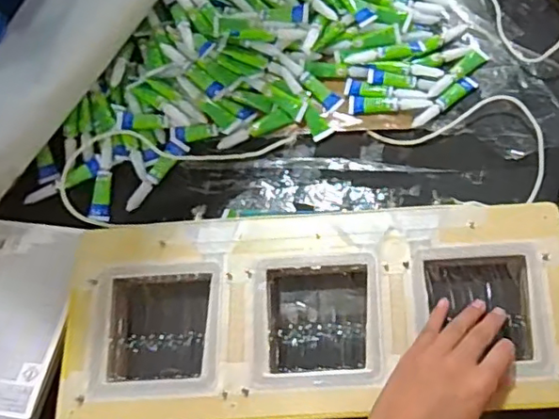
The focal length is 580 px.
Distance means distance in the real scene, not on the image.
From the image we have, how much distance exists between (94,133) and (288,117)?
19.5 cm

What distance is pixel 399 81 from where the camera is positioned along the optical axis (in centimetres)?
56.0

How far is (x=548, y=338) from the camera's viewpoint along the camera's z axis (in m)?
0.444

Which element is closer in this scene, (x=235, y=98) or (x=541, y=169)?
(x=541, y=169)

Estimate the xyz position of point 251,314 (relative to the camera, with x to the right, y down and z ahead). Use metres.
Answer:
(-0.019, 0.088, 0.499)

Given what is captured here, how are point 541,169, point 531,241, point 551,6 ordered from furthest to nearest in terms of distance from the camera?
point 551,6 → point 541,169 → point 531,241

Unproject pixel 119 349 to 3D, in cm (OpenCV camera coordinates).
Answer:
(-13.0, 11.8, 52.4)

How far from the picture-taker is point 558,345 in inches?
17.35

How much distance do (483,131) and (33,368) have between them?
458 mm

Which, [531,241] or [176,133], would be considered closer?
[531,241]

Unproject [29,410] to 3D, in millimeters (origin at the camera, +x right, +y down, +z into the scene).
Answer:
(-201, 166, 531)

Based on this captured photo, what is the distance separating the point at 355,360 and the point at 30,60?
0.401 metres

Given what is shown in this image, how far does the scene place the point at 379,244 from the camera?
0.493m

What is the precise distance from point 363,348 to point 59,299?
10.83 inches

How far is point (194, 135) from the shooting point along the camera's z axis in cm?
59.6

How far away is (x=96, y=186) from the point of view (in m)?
0.600

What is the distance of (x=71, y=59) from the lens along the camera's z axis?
58.5 centimetres

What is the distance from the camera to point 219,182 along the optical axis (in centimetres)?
58.5

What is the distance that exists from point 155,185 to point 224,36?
0.164 m

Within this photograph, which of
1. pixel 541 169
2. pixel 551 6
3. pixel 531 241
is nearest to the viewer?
pixel 531 241

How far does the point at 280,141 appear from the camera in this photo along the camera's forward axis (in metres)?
0.581

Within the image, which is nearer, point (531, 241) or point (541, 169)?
point (531, 241)

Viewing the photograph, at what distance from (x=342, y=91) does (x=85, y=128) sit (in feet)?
0.853
